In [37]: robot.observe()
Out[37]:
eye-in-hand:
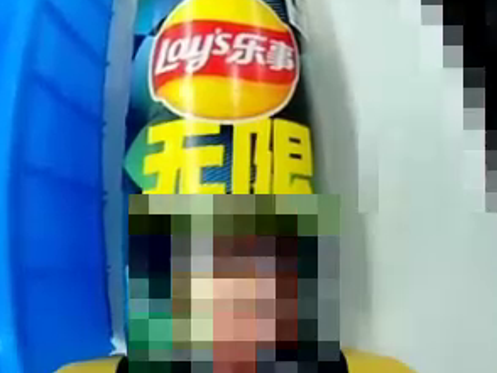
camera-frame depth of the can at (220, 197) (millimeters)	86
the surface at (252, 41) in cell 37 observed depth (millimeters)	94
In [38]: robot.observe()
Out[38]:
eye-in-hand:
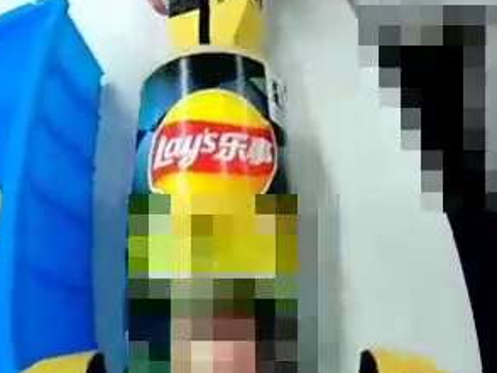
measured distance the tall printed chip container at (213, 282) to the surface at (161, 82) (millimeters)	76
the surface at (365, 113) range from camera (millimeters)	190
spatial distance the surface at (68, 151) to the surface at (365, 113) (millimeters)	159
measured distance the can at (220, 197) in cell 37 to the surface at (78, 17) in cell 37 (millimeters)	115
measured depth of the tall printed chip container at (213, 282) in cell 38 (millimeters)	101
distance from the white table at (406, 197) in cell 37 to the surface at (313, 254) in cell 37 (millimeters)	77
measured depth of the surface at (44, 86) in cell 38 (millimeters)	135
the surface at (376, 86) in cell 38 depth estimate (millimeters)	196
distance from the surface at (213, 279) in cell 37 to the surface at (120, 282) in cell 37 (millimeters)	88
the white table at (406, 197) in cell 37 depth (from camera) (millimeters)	144
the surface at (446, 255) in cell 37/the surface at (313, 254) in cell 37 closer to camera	surface at (313, 254) in cell 37
